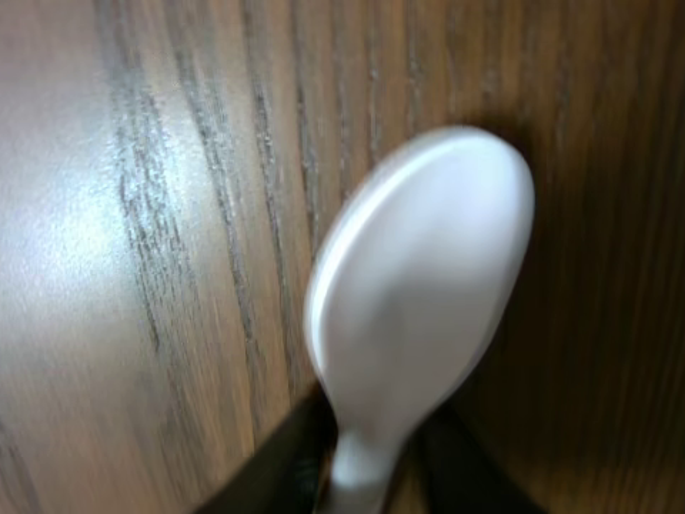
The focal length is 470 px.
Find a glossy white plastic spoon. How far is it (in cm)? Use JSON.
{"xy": [425, 243], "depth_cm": 7.5}
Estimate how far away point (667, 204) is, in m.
0.081
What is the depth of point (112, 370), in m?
0.093
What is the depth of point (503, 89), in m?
0.074
